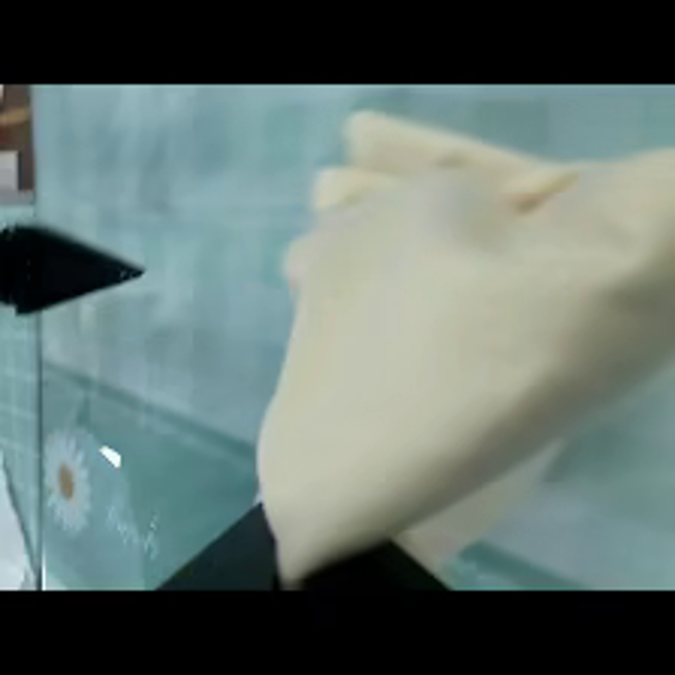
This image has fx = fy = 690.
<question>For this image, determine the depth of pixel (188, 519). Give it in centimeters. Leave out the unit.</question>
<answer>56.7</answer>
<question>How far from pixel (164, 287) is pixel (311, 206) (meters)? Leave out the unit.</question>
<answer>0.187</answer>
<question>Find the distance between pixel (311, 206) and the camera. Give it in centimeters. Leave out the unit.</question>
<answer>41.8</answer>
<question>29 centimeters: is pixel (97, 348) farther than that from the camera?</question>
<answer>yes</answer>
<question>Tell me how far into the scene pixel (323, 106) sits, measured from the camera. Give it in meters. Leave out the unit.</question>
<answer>0.402</answer>
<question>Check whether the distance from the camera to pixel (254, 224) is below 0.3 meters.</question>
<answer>no</answer>
